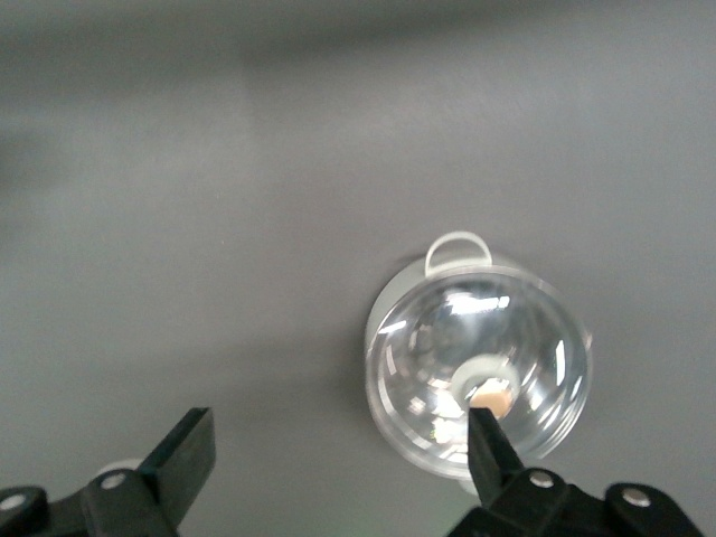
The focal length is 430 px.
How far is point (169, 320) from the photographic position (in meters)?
0.599

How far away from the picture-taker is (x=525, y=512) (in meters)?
0.093

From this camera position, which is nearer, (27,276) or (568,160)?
(568,160)

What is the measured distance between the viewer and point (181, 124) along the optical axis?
555 millimetres

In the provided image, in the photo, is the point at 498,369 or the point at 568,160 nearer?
the point at 498,369

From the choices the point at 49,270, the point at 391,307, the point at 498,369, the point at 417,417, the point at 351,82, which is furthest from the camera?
the point at 49,270

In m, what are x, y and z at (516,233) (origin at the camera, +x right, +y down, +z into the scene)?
(0.204, -0.049, 0.567)

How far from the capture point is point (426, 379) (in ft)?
1.841

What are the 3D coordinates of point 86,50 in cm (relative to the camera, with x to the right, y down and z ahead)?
(-34.8, -27.8, 54.4)

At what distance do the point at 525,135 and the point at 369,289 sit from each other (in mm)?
280

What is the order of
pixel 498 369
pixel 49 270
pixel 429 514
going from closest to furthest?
1. pixel 498 369
2. pixel 49 270
3. pixel 429 514

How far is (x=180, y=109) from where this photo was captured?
552 mm

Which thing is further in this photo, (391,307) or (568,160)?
(568,160)

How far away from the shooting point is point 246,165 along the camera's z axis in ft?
1.840

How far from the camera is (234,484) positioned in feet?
2.098

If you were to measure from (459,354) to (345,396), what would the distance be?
0.174m

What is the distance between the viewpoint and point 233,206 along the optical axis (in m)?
0.570

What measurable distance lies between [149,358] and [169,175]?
25.8cm

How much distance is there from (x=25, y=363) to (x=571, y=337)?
28.64 inches

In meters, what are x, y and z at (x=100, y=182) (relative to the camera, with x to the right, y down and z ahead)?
(-0.346, -0.116, 0.570)

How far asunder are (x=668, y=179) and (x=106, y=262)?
75.0 cm

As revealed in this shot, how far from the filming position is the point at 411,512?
0.642 m

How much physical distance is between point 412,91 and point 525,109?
0.144m
